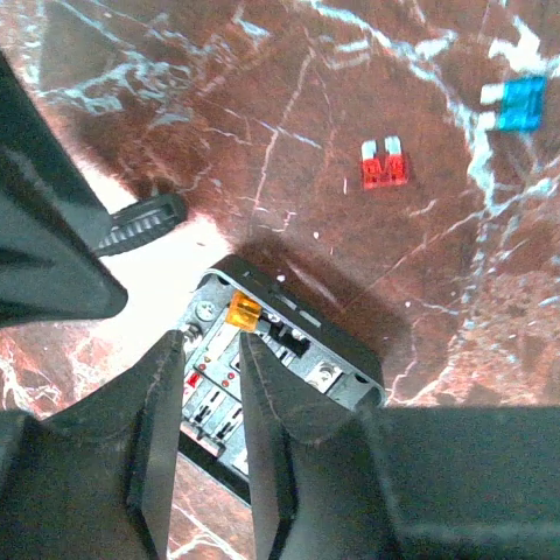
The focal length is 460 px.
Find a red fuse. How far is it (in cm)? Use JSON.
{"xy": [376, 175], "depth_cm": 18.2}
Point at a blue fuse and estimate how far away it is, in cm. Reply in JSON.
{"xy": [520, 96], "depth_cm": 16.2}
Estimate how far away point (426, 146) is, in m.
0.177
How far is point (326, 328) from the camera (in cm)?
19.3
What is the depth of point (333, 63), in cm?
17.9
